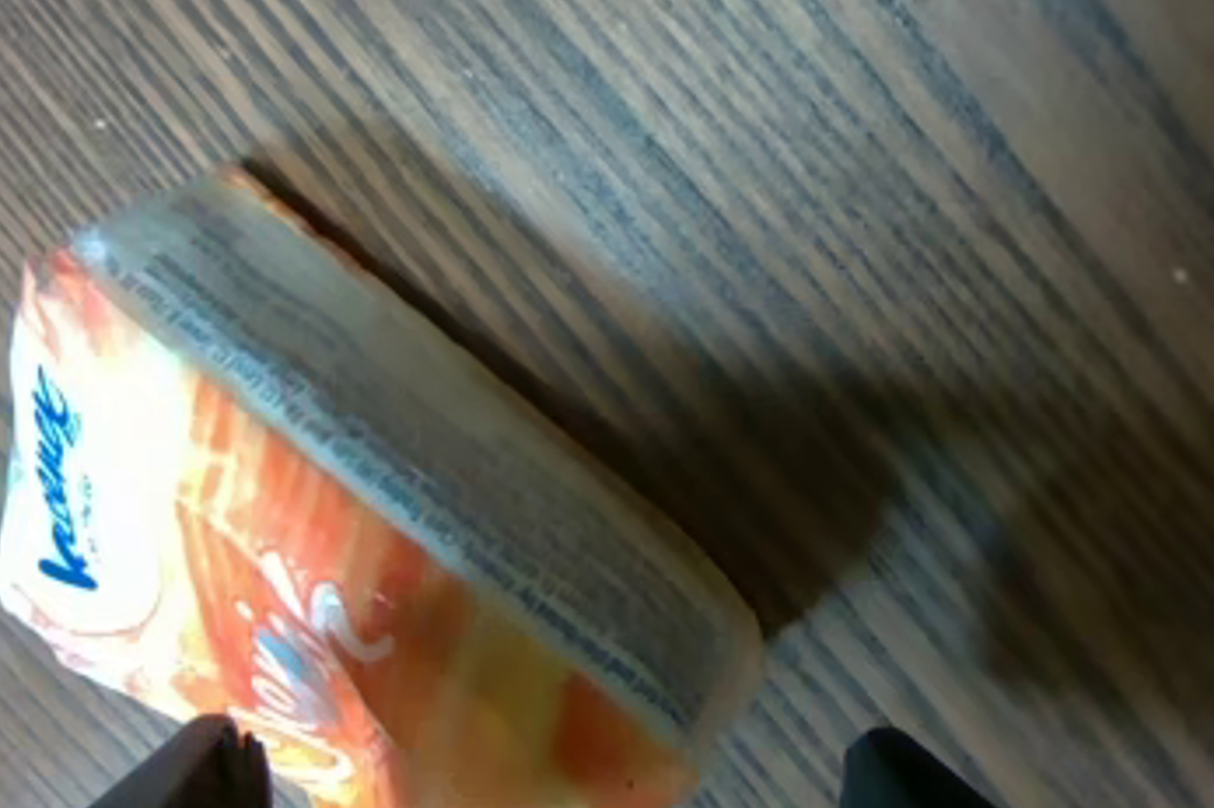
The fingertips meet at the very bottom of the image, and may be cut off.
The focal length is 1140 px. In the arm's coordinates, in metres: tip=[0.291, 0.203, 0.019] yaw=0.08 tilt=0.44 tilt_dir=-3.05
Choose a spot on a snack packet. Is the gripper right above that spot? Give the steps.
Snack packet: pixel (320, 547)
Where the gripper would land: (576, 781)
Gap right in the image ≈ -0.022 m
Gap up in the image ≈ 0.019 m
Image right, in the arm's axes = (cos(yaw), sin(yaw)) = (cos(0.08), sin(0.08)) = (0.997, 0.080)
Image up, in the arm's axes = (-sin(yaw), cos(yaw)) = (-0.080, 0.997)
Move = gap right × image right + gap up × image up = -0.022 × (0.997, 0.080) + 0.019 × (-0.080, 0.997) = (-0.023, 0.017) m
Goal = tip + move = (0.291, 0.203) + (-0.023, 0.017) = (0.268, 0.220) m
Length of the move = √((-0.023)² + 0.017²) = 0.029 m
Lined up (within 0.02 m)? 0.029 ≥ 0.02, so no
